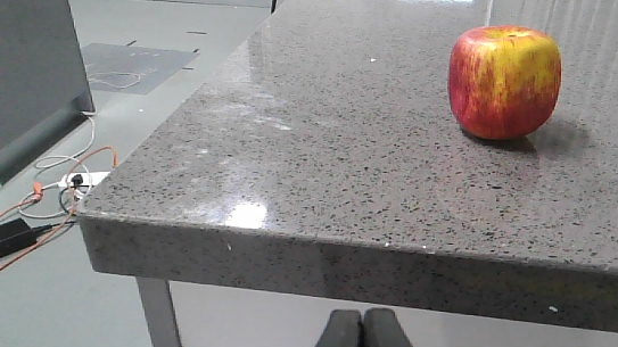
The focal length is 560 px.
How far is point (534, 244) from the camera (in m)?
0.28
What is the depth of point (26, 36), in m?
1.95
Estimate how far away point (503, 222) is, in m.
0.29
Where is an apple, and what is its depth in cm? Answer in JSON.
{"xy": [503, 66], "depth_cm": 33.7}
